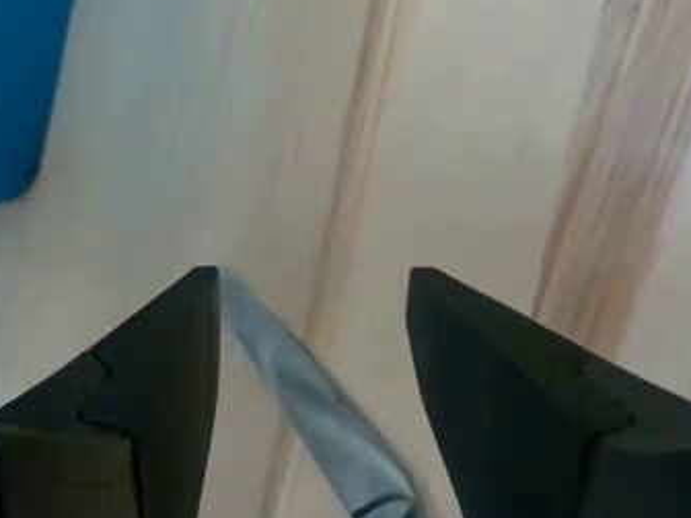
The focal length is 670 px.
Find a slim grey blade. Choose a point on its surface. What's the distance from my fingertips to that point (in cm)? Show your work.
Where the fingertips would meet: at (316, 295), depth ≈ 11.0 cm
Slim grey blade: at (301, 408), depth ≈ 18.6 cm
Forward = object depth - fingertip depth = 18.6 - 11.0 = 7.6 cm
Right of the fingertips ≈ 0.3 cm
Down from the fingertips ≈ 4.5 cm
Total distance = √(forward² + right² + down²) = √(7.6² + 0.3² + 4.5²) = 8.8 cm
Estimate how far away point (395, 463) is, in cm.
17.5
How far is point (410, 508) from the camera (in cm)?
17.3
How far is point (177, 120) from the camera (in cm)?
20.6
